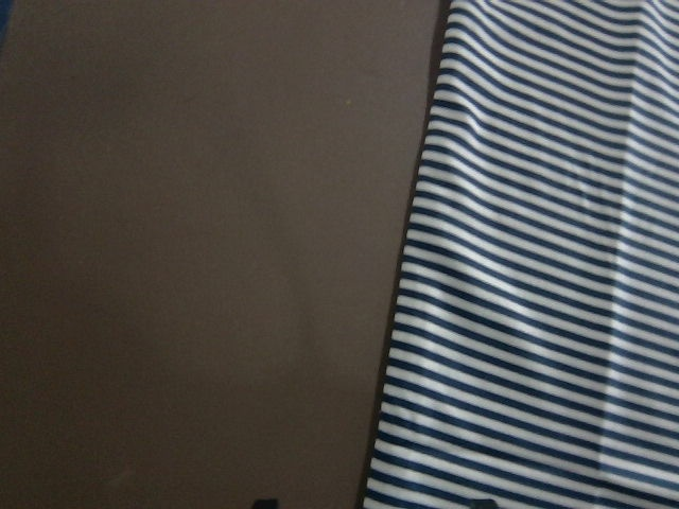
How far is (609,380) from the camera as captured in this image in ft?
0.726

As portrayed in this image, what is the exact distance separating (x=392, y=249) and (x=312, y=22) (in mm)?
106

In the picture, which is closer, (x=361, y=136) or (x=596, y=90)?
(x=361, y=136)

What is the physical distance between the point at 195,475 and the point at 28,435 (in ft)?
0.192

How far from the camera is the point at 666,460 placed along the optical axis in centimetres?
22.0

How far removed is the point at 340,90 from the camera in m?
0.214

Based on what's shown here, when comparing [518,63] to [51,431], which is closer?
[51,431]

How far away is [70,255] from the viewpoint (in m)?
0.181

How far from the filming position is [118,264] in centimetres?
18.4

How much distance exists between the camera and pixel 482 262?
0.710ft

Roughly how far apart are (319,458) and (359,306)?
0.196 feet

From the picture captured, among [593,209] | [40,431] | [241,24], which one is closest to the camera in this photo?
[40,431]

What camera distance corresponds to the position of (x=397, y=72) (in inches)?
8.78

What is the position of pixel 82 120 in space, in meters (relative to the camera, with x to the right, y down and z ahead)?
(-0.099, -0.053, 0.190)

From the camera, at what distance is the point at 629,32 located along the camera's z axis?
26.2 cm

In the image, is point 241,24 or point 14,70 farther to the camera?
point 241,24

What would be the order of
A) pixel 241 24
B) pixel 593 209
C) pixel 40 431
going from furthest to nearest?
pixel 593 209 → pixel 241 24 → pixel 40 431

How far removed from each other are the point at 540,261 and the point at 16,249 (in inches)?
8.37

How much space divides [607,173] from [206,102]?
0.192m

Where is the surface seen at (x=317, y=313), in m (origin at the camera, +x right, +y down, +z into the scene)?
(-0.009, 0.022, 0.194)

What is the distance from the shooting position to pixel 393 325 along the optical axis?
20.4cm

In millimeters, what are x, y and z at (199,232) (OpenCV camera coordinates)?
(-54, -10, 190)
